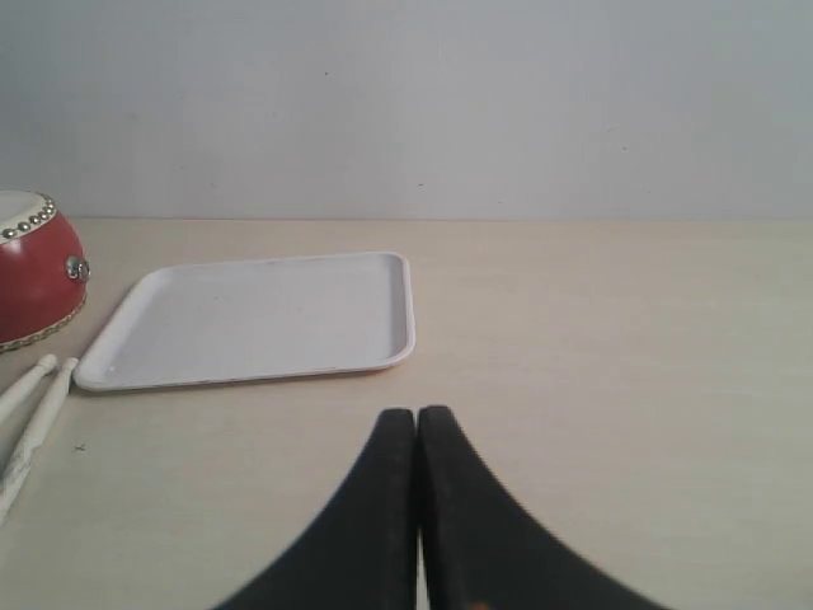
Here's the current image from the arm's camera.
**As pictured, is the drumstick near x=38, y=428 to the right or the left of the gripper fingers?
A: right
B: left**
B: left

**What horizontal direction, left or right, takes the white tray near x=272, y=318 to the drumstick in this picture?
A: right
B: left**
B: left

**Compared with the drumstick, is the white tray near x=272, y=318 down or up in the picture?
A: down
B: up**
B: up

